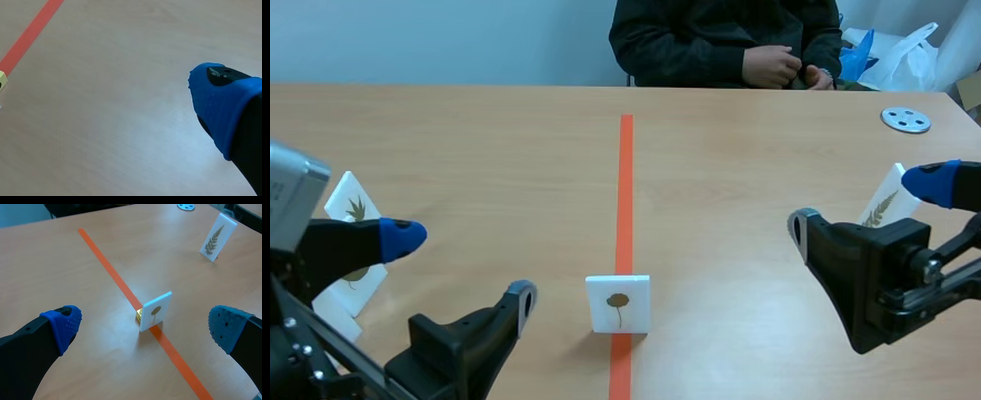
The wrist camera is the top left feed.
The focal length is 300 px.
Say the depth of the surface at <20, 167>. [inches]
12.1 inches
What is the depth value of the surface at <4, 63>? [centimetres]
35.4 centimetres
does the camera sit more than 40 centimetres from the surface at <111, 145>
nope
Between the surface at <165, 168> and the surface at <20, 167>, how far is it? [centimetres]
15.2 centimetres
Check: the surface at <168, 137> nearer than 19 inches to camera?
yep
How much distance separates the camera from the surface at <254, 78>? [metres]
0.091 metres
